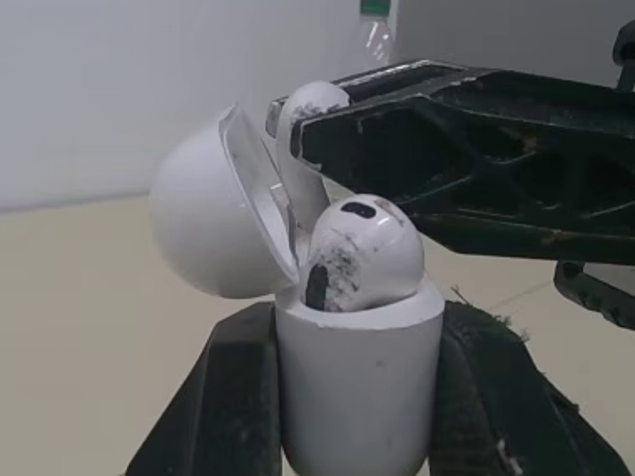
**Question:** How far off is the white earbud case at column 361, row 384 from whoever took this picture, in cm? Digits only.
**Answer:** 7.5

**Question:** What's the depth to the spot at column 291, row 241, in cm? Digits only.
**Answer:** 8.2

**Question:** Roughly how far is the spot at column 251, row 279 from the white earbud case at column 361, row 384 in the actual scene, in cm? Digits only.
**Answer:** 1.8

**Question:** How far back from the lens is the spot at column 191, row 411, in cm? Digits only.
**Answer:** 6.7

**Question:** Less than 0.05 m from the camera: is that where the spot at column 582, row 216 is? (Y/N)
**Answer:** N

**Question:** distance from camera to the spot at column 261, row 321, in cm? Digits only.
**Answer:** 8.2

